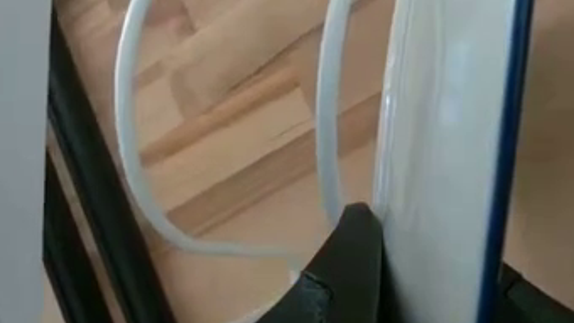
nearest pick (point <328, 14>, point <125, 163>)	point <328, 14>
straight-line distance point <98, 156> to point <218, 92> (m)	0.101
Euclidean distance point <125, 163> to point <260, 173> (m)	0.100
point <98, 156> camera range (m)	0.376
